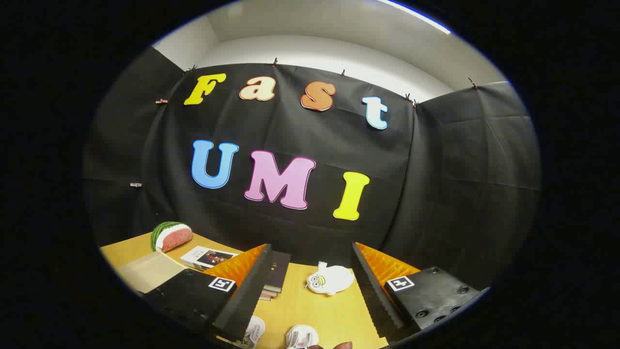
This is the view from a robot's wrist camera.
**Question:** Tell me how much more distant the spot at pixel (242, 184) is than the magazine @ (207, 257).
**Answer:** 0.314 m

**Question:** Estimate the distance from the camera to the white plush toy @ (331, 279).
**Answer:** 0.488 m

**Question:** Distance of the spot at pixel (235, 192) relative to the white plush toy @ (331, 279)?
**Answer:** 0.678 m

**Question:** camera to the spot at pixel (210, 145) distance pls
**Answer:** 0.755 m

